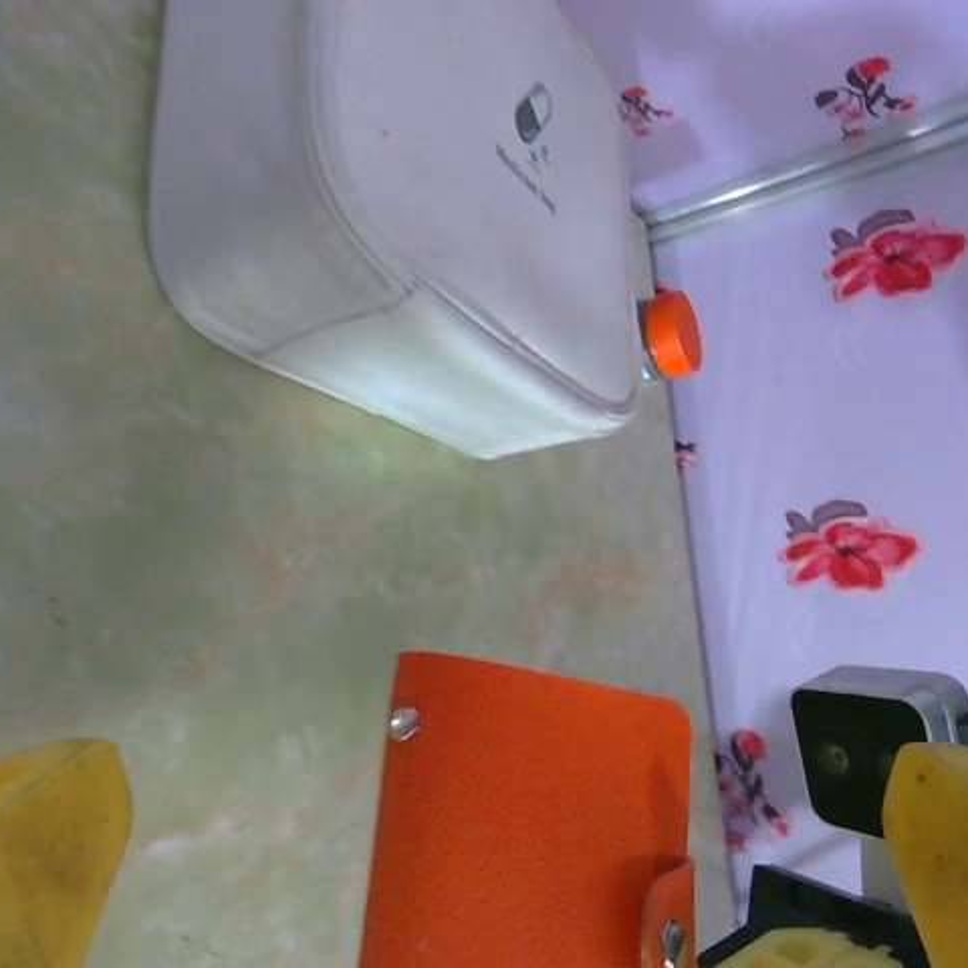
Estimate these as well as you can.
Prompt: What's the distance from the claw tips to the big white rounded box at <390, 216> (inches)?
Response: 8.2 inches

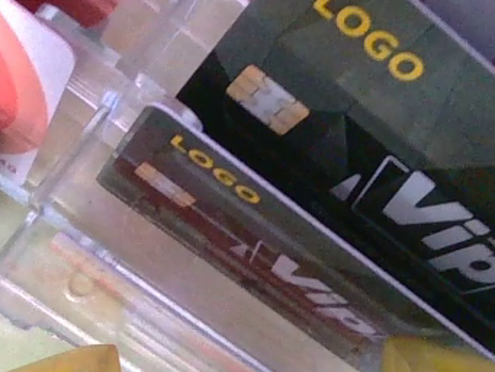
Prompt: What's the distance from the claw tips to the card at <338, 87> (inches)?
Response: 1.9 inches

